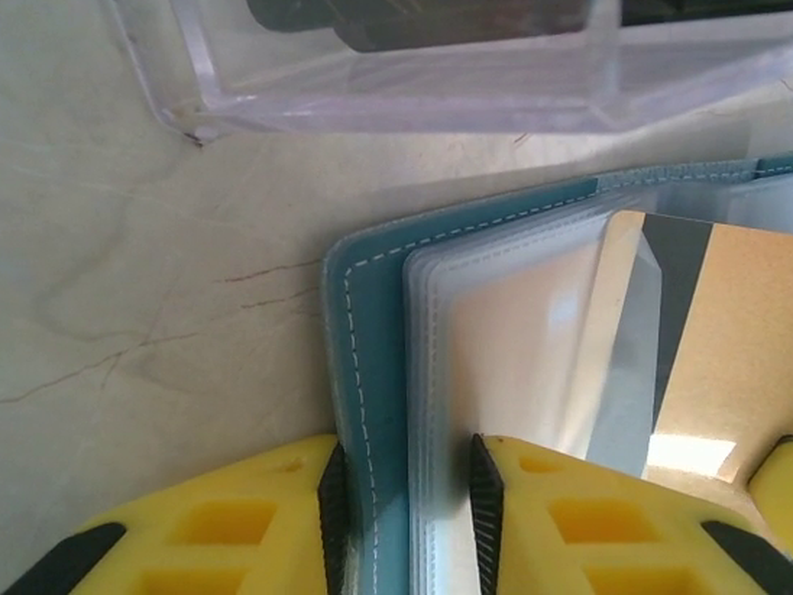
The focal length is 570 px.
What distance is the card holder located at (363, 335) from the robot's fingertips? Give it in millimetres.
27 millimetres
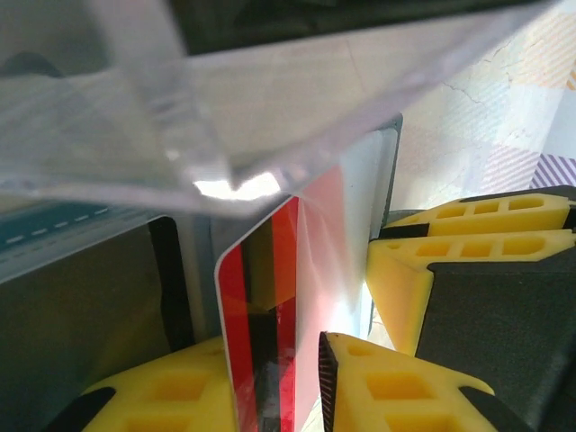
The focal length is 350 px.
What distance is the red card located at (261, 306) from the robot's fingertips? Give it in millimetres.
24 millimetres
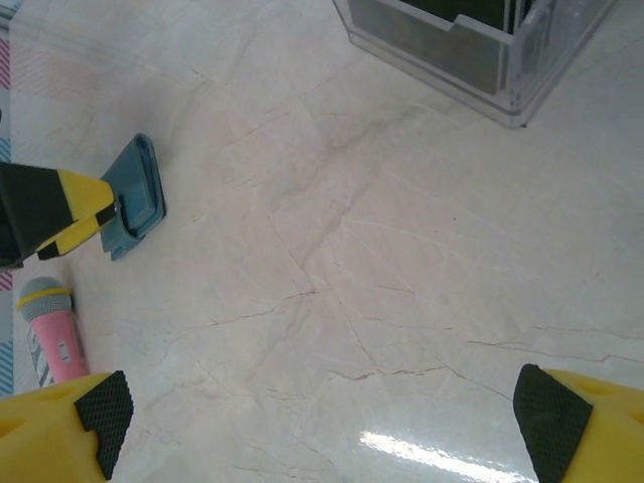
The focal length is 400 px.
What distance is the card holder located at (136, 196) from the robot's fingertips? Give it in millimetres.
292 millimetres
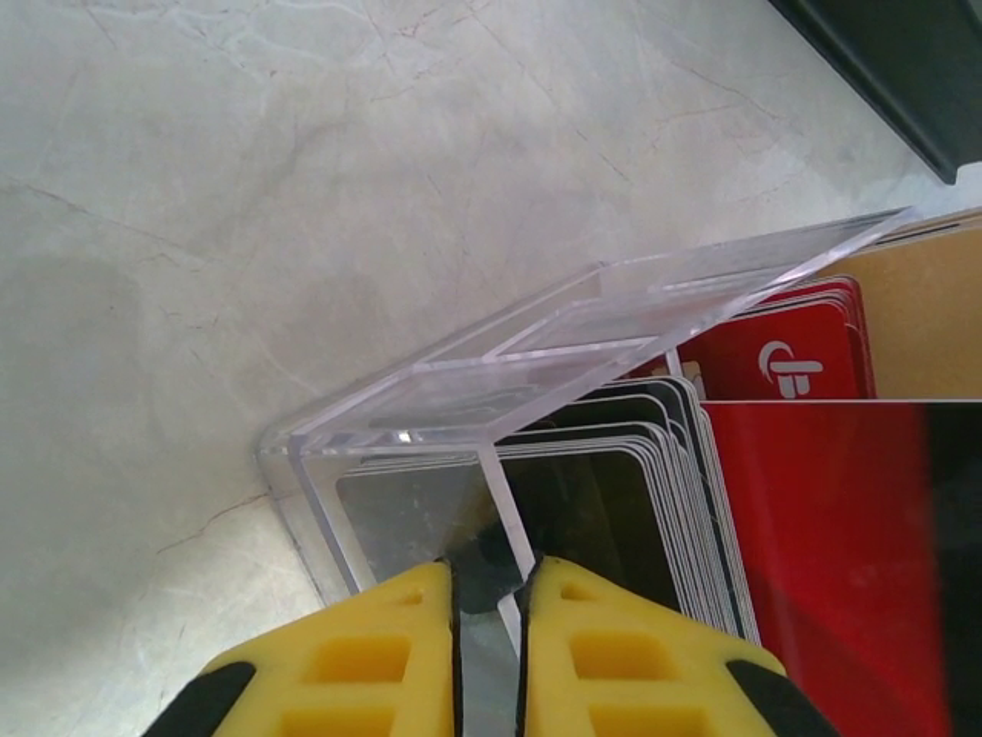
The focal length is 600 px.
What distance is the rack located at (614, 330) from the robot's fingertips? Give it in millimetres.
49 millimetres
